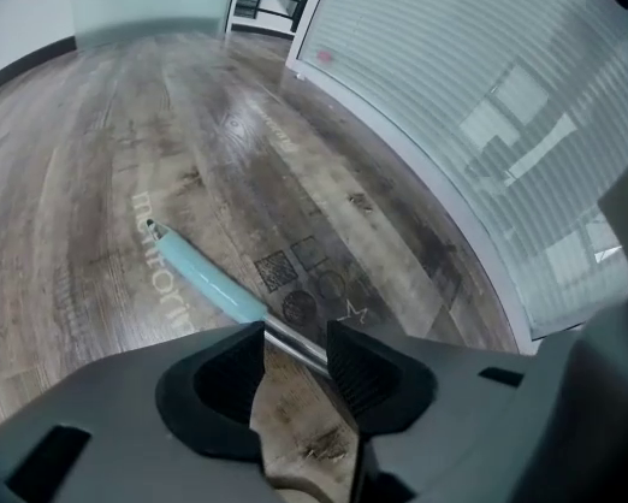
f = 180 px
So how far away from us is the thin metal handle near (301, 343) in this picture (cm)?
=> ~13.3cm
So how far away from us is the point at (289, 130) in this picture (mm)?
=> ~253mm
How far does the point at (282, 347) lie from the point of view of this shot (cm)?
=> ~12.9cm
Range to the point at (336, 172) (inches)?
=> ~9.8in
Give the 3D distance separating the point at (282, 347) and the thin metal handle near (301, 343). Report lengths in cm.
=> ~1.5cm
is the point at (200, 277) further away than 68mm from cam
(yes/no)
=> yes
